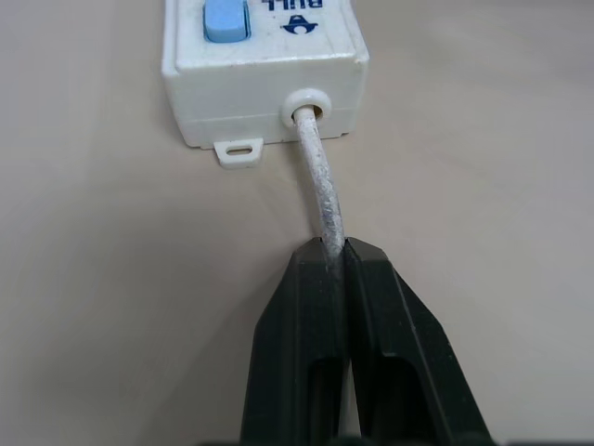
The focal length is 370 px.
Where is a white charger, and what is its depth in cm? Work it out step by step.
Location: (246, 62)
Edges: (165, 84), (364, 84)
Size in the image = 364 - 165 = 199 px
Real size ≈ 5.8 cm
Depth = focal length × real size / size in the image = 370 × 5.8 / 199 = 10.8 cm
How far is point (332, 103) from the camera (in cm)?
11.4
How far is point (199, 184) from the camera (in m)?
0.118
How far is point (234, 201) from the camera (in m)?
0.115
